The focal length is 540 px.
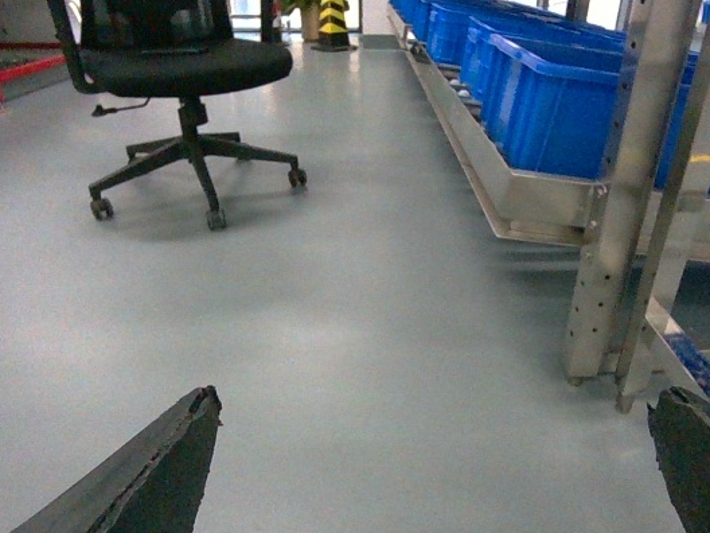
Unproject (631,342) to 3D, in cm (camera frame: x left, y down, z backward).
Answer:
(-42.9, 11.8, -81.0)

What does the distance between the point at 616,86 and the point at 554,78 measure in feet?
0.29

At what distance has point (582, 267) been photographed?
0.83 meters

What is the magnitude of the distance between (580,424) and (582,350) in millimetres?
122

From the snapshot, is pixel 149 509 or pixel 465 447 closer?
pixel 149 509

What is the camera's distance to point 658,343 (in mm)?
730

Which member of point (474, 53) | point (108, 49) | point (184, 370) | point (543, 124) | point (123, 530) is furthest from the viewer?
point (108, 49)

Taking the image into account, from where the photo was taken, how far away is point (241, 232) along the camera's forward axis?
4.937 ft

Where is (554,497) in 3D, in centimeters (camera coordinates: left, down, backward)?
(-28.1, 32.6, -73.3)

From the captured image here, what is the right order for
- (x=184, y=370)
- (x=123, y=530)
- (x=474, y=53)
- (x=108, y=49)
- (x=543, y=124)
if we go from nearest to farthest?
(x=123, y=530) < (x=543, y=124) < (x=184, y=370) < (x=474, y=53) < (x=108, y=49)

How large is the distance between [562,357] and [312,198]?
992mm

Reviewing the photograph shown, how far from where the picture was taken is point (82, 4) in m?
1.58

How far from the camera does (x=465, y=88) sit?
1.39 meters

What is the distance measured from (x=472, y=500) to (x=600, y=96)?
0.61 metres

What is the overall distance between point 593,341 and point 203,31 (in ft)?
4.92

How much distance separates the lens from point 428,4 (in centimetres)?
198.5

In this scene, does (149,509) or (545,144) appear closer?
(149,509)

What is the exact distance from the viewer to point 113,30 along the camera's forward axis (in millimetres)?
1617

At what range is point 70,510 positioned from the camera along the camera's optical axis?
0.236ft

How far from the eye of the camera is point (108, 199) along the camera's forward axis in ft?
5.29

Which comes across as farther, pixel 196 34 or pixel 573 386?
pixel 196 34

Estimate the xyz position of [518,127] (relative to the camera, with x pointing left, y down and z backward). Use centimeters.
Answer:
(-26.1, -22.2, -85.1)

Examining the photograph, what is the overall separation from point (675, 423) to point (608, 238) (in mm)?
760
